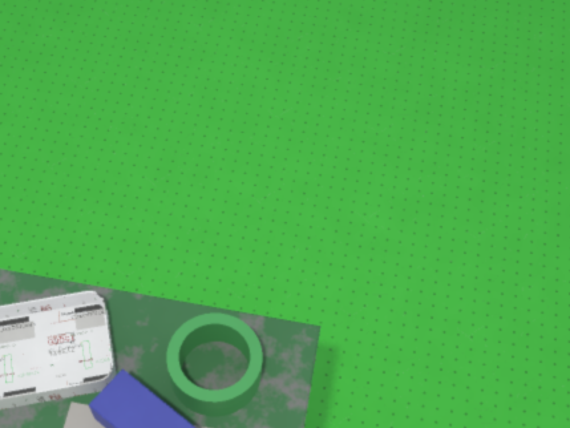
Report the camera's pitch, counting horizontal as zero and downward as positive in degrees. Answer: 57
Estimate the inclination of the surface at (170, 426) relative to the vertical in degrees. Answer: 90
